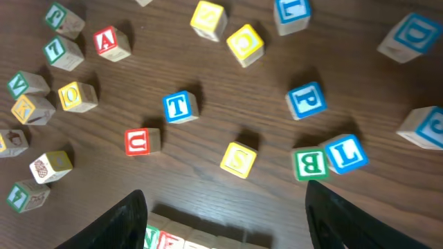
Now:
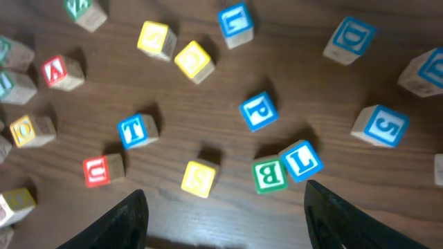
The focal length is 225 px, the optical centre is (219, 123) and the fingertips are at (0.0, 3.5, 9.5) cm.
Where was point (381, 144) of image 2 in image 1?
[430, 146]
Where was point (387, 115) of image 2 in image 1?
out of view
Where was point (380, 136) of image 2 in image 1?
[433, 138]
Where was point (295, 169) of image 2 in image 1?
[339, 161]
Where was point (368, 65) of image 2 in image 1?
[427, 64]
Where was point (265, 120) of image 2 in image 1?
[313, 109]
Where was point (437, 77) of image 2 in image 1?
out of view
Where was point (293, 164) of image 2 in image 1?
[337, 156]
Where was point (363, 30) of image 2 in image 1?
[428, 28]
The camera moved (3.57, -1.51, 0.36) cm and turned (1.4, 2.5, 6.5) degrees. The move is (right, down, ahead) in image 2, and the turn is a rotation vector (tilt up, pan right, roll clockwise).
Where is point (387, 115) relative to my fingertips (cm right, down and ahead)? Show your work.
Match in image 1: out of view, so can't triangulate
Depth ≈ 20.3 cm
Right of the camera ≈ 15.4 cm
Down from the camera ≈ -0.7 cm
From the fingertips = (right, down, depth) - fingertips = (15.4, -0.7, 20.3) - (0.0, 3.5, 9.5) = (15.4, -4.2, 10.8) cm
Between the fingers? no
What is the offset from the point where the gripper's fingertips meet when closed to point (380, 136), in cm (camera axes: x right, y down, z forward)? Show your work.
Match in image 1: (433, 138)
Lens distortion: small
Corrected for the turn = (433, 138) rotated by (-1.4, -2.5, -6.5) degrees = (416, 120)
Shift in x = 416 - 380 = 36 px
Pixels from centre = 416 - 219 = 197 px
Depth = (focal length * move right - pixels from centre * move ahead) / shift = (225 * 3.57 - 197 * 0.36) / 36 = (803.25 - 70.92) / 36 = 732.33 / 36 = 20.3 cm
Right of the camera ≈ 14.7 cm
Down from the camera ≈ 1.2 cm
From the fingertips = (right, down, depth) - fingertips = (14.7, 1.2, 20.3) - (0.0, 3.5, 9.5) = (14.7, -2.3, 10.8) cm
Between the fingers? no
